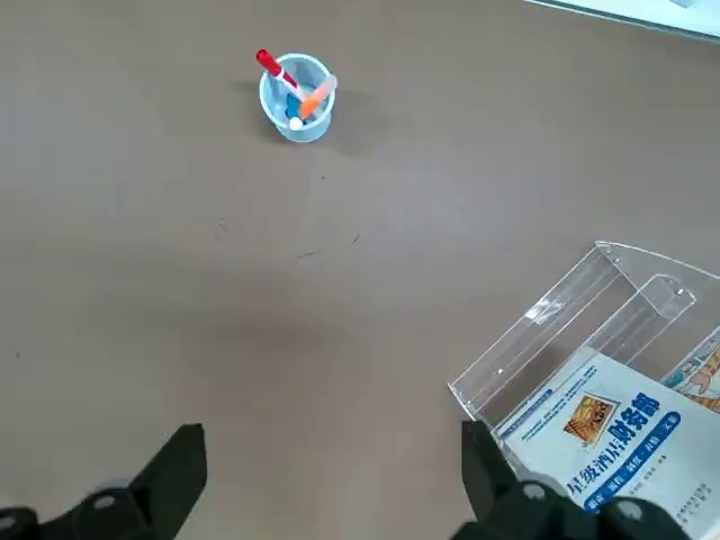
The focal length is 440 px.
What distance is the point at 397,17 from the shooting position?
1.992 feet

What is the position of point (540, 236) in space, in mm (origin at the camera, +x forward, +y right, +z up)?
(645, 266, 52)

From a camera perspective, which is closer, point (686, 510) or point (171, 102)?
point (686, 510)

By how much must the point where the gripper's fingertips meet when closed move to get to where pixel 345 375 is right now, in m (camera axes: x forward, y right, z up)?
(0.499, -0.015, -0.101)

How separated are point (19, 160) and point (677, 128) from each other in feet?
3.112

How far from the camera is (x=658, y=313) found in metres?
0.632

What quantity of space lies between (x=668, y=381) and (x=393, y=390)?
13.81 inches

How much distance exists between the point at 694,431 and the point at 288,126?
534mm

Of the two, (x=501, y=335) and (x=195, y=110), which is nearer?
(x=195, y=110)

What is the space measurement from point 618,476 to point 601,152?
0.441 meters

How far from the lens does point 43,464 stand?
0.650 metres

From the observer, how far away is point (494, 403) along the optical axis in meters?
0.665

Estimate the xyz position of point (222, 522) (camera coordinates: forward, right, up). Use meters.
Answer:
(0.670, -0.216, -0.389)

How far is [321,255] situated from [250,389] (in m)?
0.228

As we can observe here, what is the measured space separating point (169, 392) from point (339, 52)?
55.2 centimetres

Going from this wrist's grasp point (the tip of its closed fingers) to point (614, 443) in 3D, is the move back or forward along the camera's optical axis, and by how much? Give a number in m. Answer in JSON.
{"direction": "forward", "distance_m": 0.308}

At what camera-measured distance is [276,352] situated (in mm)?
647

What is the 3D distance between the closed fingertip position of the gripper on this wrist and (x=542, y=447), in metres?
0.457

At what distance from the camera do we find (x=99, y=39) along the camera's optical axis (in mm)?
596

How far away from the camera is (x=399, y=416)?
66.4cm

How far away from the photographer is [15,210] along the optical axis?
0.614 metres

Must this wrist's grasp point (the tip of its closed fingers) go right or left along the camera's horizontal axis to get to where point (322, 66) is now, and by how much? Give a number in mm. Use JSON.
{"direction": "left", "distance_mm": 38}

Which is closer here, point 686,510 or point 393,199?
point 686,510

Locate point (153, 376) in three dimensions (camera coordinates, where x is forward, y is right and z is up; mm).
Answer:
(644, -309, -155)

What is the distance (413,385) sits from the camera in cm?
66.0
